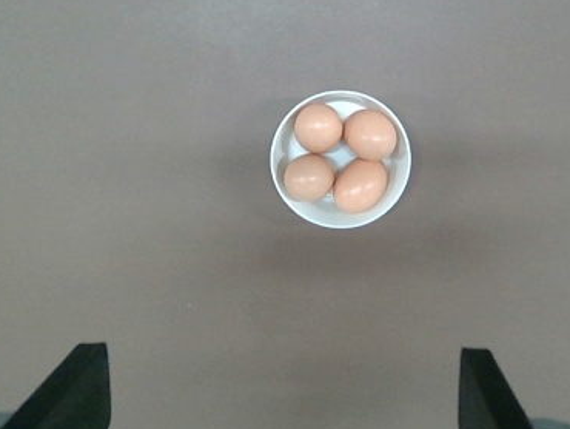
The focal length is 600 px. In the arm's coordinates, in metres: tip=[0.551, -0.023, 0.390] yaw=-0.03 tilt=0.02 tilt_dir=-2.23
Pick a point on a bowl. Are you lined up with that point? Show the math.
Bowl: pixel (341, 159)
Where the gripper would land: (316, 158)
Offset right in the image ~ 0.021 m
Offset up in the image ~ -0.003 m
Image right, in the arm's axes = (cos(yaw), sin(yaw)) = (cos(-0.03), sin(-0.03)) = (1.000, -0.030)
Image up, in the arm's axes = (-sin(yaw), cos(yaw)) = (0.030, 1.000)
Move = offset right * image right + offset up * image up = 0.021 * (1.000, -0.030) + (-0.003) * (0.030, 1.000) = (0.021, -0.004) m
New position = tip + move = (0.551, -0.023) + (0.021, -0.004) = (0.572, -0.027) m
Distance to move = sqrt(0.021**2 + (-0.004)**2) = 0.021 m
Lined up (within 0.02 m)? 0.021 >= 0.02, so no
